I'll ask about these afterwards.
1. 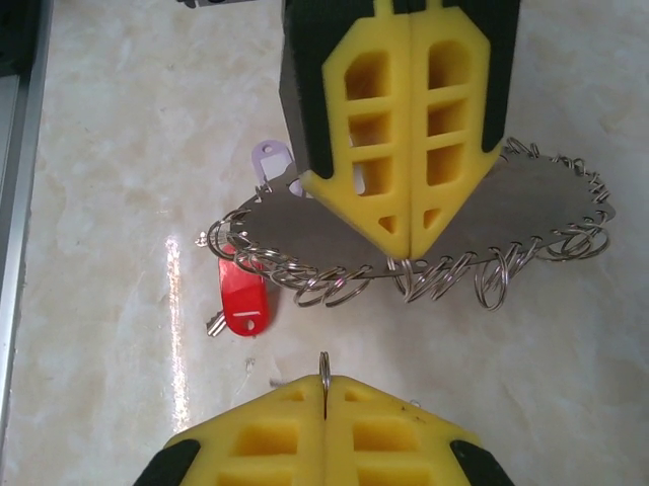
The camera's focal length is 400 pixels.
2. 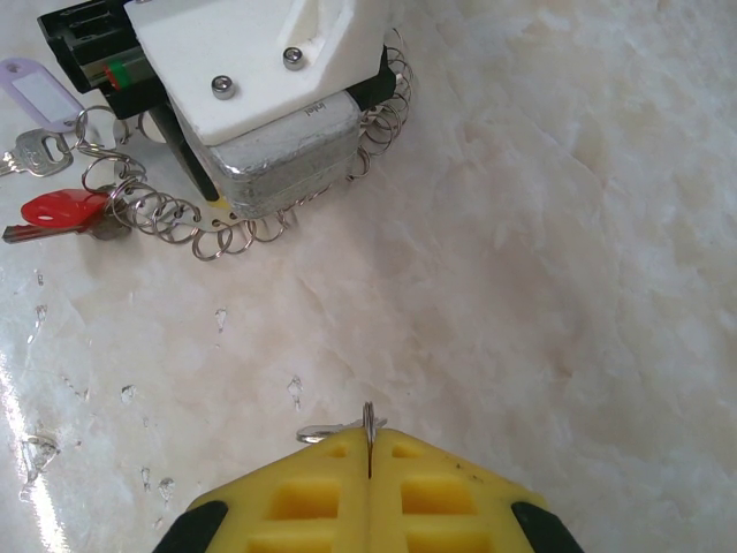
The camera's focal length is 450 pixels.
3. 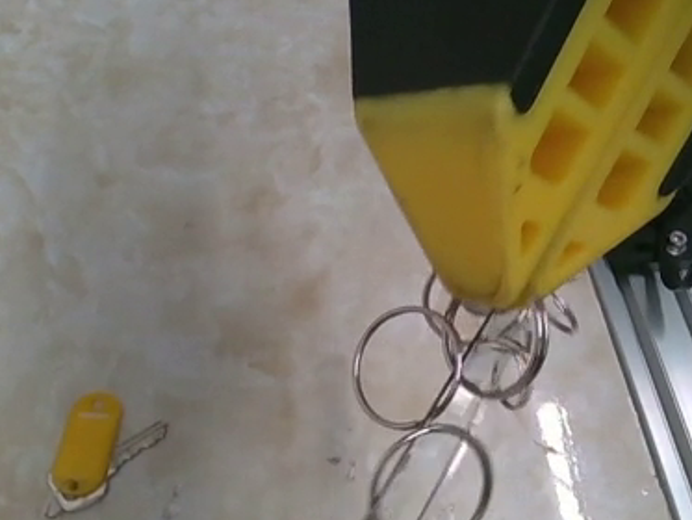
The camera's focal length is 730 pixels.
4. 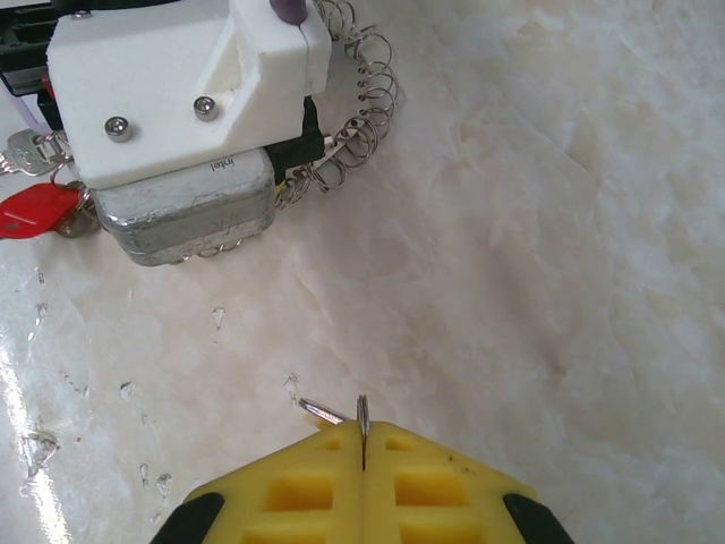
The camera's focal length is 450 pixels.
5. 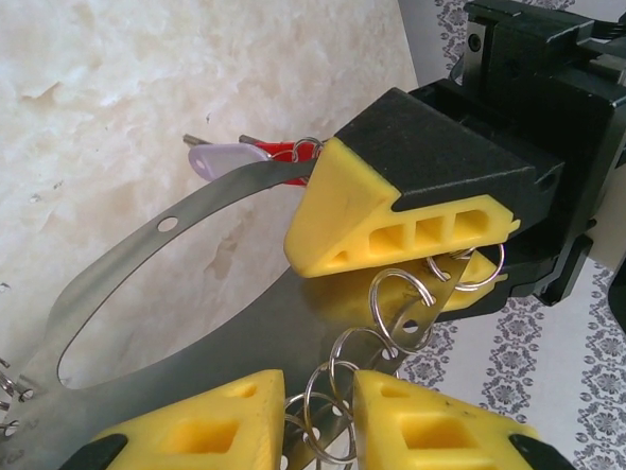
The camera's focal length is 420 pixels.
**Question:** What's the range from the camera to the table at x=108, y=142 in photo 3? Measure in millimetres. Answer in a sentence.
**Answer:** The table at x=108, y=142 in photo 3 sits 436 mm from the camera.

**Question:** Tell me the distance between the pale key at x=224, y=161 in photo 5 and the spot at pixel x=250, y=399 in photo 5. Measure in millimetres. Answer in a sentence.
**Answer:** A string stretched from the pale key at x=224, y=161 in photo 5 to the spot at pixel x=250, y=399 in photo 5 would measure 143 mm.

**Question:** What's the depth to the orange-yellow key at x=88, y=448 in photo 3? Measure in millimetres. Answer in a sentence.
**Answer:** The camera sees the orange-yellow key at x=88, y=448 in photo 3 at a depth of 320 mm.

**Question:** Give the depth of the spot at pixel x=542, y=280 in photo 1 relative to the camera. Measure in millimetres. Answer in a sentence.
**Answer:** The camera sees the spot at pixel x=542, y=280 in photo 1 at a depth of 204 mm.

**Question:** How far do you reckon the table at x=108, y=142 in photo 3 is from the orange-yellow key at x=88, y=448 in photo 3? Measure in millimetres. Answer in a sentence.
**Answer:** A straight line from the table at x=108, y=142 in photo 3 to the orange-yellow key at x=88, y=448 in photo 3 would be 190 mm long.

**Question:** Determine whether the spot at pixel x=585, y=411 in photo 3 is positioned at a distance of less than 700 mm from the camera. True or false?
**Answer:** true

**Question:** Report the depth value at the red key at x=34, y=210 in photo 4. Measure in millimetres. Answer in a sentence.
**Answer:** The red key at x=34, y=210 in photo 4 lies at roughly 198 mm from the camera.

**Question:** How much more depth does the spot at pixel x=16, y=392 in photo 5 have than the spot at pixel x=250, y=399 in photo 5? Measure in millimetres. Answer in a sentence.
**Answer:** Seen from the camera, the spot at pixel x=16, y=392 in photo 5 lies further off than the spot at pixel x=250, y=399 in photo 5 by about 171 mm.

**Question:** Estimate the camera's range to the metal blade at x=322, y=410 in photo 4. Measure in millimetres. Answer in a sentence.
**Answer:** From the lens, the metal blade at x=322, y=410 in photo 4 is about 228 mm away.

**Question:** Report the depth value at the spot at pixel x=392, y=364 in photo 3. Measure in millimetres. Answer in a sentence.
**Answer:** The camera sees the spot at pixel x=392, y=364 in photo 3 at a depth of 349 mm.

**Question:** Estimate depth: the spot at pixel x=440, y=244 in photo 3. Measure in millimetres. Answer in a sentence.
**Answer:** Seen from the camera, the spot at pixel x=440, y=244 in photo 3 lies at a depth of 125 mm.

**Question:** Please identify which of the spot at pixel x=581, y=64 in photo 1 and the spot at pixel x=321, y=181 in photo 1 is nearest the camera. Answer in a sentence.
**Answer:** Weighing the spot at pixel x=581, y=64 in photo 1 against the spot at pixel x=321, y=181 in photo 1 for camera distance, the nearer is the spot at pixel x=321, y=181 in photo 1.

